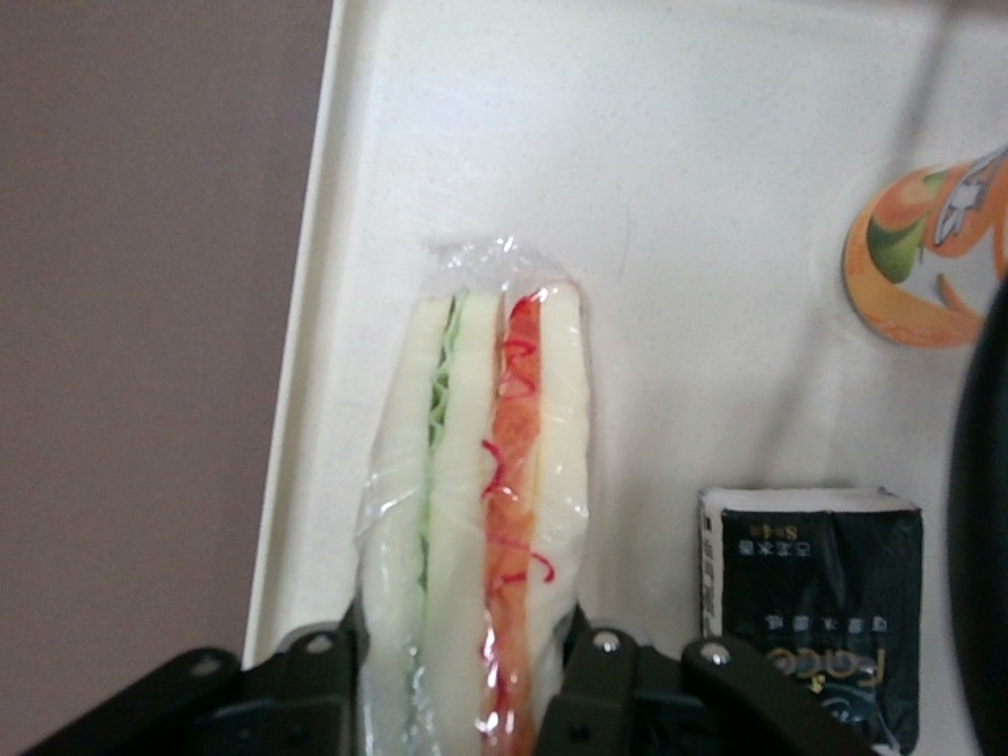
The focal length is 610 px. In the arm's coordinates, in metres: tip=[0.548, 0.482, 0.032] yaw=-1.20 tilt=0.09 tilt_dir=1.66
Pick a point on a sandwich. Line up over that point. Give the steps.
Sandwich: pixel (474, 522)
Where the gripper would land: (472, 587)
Offset right in the picture ≈ 0.005 m
Offset up in the picture ≈ 0.027 m
Picture right, in the arm's axes = (cos(yaw), sin(yaw)) = (cos(-1.20), sin(-1.20)) = (0.362, -0.932)
Picture up, in the arm's axes = (-sin(yaw), cos(yaw)) = (0.932, 0.362)
Move = offset right · picture right + offset up · picture up = 0.005 · (0.362, -0.932) + 0.027 · (0.932, 0.362) = (0.027, 0.005) m
Goal = tip + move = (0.548, 0.482) + (0.027, 0.005) = (0.575, 0.487) m
Distance to move = √(0.027² + 0.005²) = 0.027 m
Lined up to begin with (within 0.02 m)? 0.027 ≥ 0.02, so no
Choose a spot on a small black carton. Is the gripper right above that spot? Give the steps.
Small black carton: pixel (811, 591)
Where the gripper would land: (472, 587)
Offset right in the picture ≈ 0.087 m
Offset up in the picture ≈ -0.003 m
Picture right, in the arm's axes = (cos(yaw), sin(yaw)) = (cos(-1.20), sin(-1.20)) = (0.362, -0.932)
Picture up, in the arm's axes = (-sin(yaw), cos(yaw)) = (0.932, 0.362)
Move = offset right · picture right + offset up · picture up = 0.087 · (0.362, -0.932) + (-0.003) · (0.932, 0.362) = (0.029, -0.082) m
Goal = tip + move = (0.548, 0.482) + (0.029, -0.082) = (0.577, 0.400) m
Distance to move = √(0.029² + (-0.082)²) = 0.087 m
Lined up (within 0.02 m)? 0.087 ≥ 0.02, so no
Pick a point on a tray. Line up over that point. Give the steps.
Tray: pixel (709, 237)
Where the gripper would land: (472, 587)
Offset right in the picture ≈ 0.067 m
Offset up in the picture ≈ 0.091 m
Picture right, in the arm's axes = (cos(yaw), sin(yaw)) = (cos(-1.20), sin(-1.20)) = (0.362, -0.932)
Picture up, in the arm's axes = (-sin(yaw), cos(yaw)) = (0.932, 0.362)
Move = offset right · picture right + offset up · picture up = 0.067 · (0.362, -0.932) + 0.091 · (0.932, 0.362) = (0.109, -0.030) m
Goal = tip + move = (0.548, 0.482) + (0.109, -0.030) = (0.657, 0.452) m
Distance to move = √(0.109² + (-0.030)²) = 0.113 m
Lined up to begin with (within 0.02 m)? 0.113 ≥ 0.02, so no
